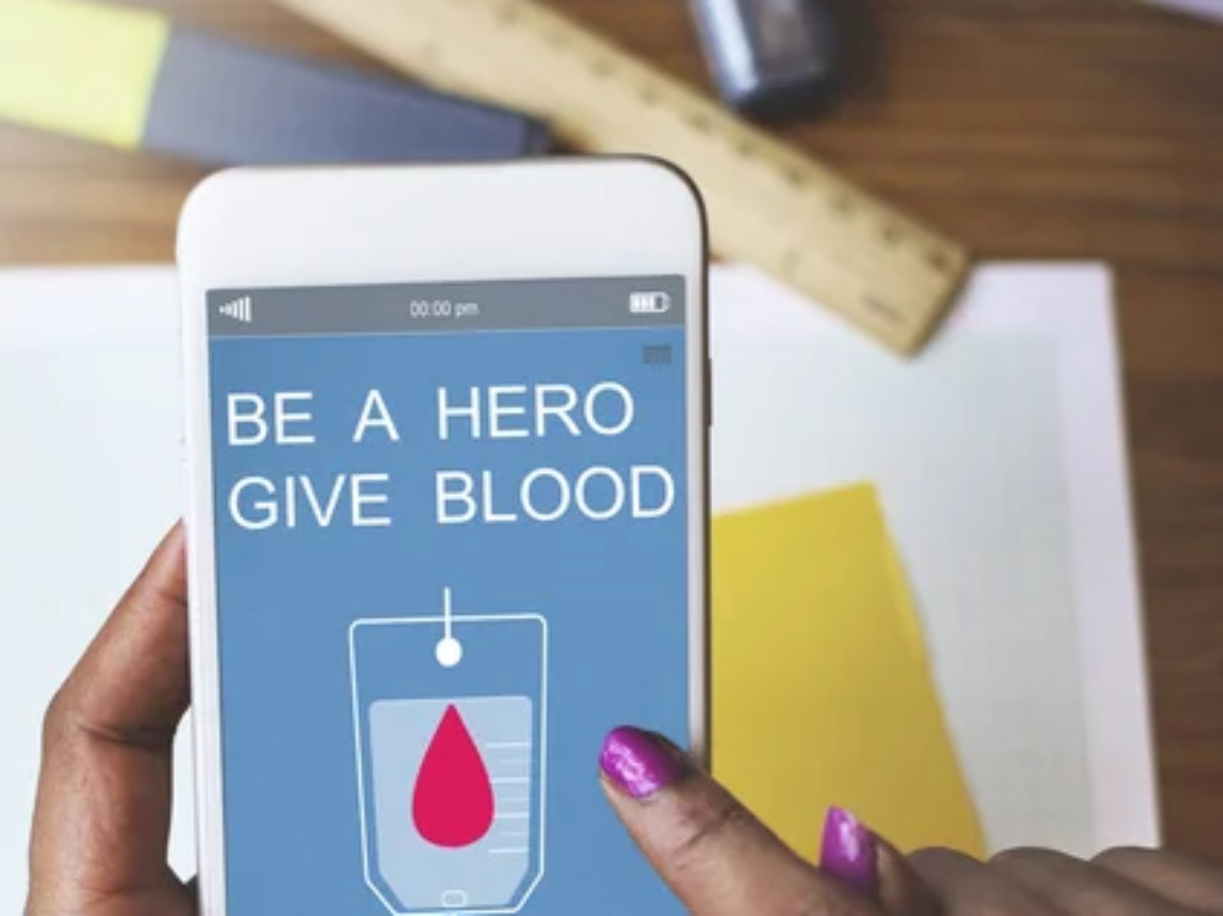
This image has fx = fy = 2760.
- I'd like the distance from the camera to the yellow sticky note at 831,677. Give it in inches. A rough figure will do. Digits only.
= 18
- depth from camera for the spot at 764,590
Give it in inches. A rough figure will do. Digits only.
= 18
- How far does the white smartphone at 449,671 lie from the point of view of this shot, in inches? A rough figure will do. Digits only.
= 16
